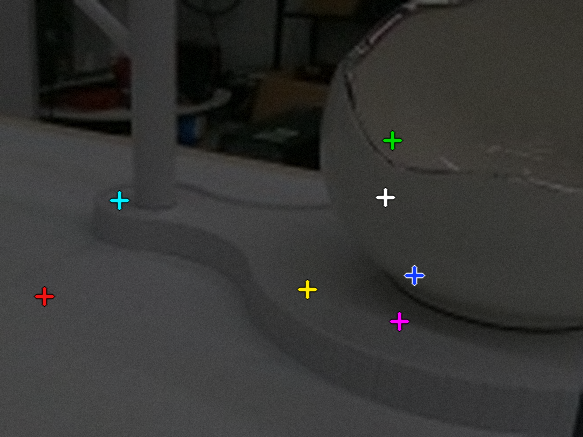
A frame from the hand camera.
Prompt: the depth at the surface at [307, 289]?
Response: 0.279 meters.

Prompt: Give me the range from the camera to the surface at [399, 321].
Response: 0.263 meters.

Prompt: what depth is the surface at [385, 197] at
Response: 0.252 meters.

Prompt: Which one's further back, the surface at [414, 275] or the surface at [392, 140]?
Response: The surface at [392, 140].

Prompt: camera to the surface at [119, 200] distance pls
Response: 0.361 meters.

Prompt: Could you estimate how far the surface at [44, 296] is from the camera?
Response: 0.288 meters.

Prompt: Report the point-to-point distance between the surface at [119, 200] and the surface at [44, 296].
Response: 0.084 meters.

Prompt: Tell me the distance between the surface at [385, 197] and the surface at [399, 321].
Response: 0.042 meters.

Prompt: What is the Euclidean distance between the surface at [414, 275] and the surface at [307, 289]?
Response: 0.038 meters.

